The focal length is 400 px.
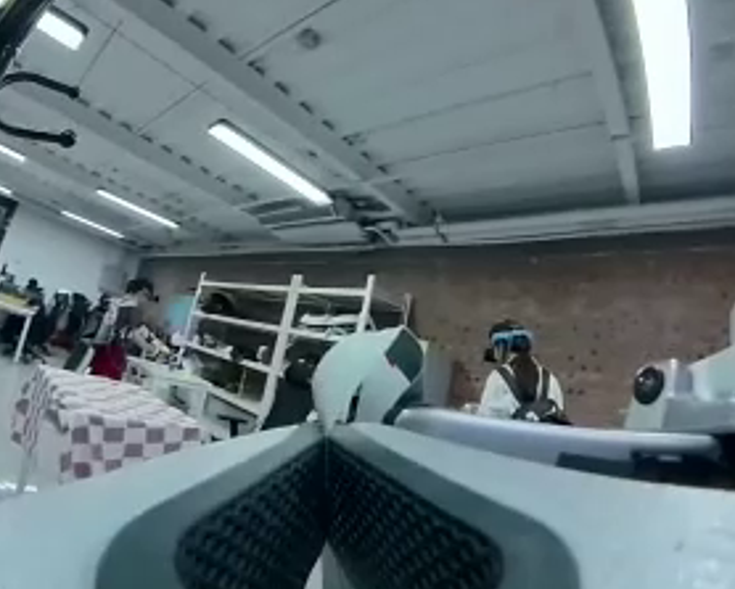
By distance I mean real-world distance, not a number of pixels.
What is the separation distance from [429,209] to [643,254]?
2.00 metres

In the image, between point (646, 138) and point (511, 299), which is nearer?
point (646, 138)

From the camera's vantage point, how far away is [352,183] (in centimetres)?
365.8

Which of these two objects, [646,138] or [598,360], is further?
[598,360]

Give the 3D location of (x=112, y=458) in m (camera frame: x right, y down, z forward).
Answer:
(-0.958, 0.665, 1.336)

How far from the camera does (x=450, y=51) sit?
196.1 cm

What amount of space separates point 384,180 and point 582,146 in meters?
1.64

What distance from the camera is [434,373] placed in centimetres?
329.6

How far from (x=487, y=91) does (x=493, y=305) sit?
6.307 ft

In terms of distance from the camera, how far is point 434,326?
382.2 cm

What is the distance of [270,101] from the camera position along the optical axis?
8.060 feet

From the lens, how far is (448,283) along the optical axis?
3.85 metres

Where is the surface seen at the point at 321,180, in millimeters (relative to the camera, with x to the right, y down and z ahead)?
(-437, -1090, 3698)

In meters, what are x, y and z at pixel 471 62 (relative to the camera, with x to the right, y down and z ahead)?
(0.620, -1.296, 2.008)

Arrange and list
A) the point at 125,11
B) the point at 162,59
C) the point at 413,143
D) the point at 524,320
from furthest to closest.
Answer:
the point at 524,320 > the point at 413,143 > the point at 162,59 > the point at 125,11

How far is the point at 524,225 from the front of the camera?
3.25 m

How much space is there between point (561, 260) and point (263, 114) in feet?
8.93

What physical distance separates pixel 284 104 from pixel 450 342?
98.34 inches

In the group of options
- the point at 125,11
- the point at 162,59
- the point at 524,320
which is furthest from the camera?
the point at 524,320

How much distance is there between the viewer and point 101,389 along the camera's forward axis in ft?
5.62

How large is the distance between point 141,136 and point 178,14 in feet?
6.51

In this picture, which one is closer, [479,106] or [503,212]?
[479,106]

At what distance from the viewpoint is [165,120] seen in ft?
10.13
